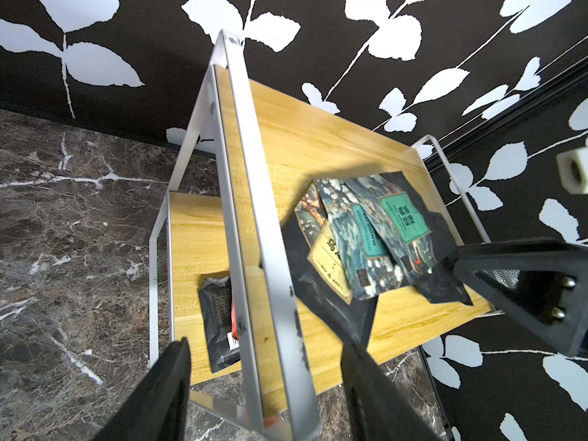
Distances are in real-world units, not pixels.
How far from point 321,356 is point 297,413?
0.044 metres

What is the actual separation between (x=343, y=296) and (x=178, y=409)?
10.0cm

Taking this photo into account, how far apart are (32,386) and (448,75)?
827 mm

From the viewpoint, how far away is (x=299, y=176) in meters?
0.175

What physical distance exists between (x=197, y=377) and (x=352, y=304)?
0.097m

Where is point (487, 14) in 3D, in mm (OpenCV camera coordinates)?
(326, -328, 438)

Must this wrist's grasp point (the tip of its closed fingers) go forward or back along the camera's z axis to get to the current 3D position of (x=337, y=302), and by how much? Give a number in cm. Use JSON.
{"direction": "forward", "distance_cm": 4.8}

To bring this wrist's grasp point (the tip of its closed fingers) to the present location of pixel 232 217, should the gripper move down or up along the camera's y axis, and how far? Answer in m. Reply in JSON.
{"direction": "up", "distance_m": 0.050}

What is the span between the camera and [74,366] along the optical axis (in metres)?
0.296

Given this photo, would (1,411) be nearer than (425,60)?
Yes

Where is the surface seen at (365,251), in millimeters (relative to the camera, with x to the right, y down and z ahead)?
(45, 19, 164)

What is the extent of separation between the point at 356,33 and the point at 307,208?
39.4 cm

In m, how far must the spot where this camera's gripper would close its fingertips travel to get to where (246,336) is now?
0.021

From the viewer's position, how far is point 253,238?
0.428 ft

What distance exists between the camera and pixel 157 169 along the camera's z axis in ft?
1.520

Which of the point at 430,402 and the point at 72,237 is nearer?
the point at 72,237

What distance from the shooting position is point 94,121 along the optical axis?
17.37 inches

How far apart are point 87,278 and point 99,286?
0.020 metres

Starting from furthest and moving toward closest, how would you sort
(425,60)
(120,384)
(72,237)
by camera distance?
(425,60) > (72,237) > (120,384)

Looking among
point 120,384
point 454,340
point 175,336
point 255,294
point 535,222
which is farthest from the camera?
point 454,340

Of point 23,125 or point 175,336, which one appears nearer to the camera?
point 175,336

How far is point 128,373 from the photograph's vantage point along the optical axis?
32.7 centimetres

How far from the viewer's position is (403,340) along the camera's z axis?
0.565 feet

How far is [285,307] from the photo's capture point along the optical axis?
0.098 metres

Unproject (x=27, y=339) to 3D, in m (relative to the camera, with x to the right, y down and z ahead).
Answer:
(-0.326, 0.136, 0.279)

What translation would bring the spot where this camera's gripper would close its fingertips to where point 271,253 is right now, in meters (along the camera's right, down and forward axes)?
(-0.002, -0.035, 0.008)

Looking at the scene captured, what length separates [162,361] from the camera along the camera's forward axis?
0.240ft
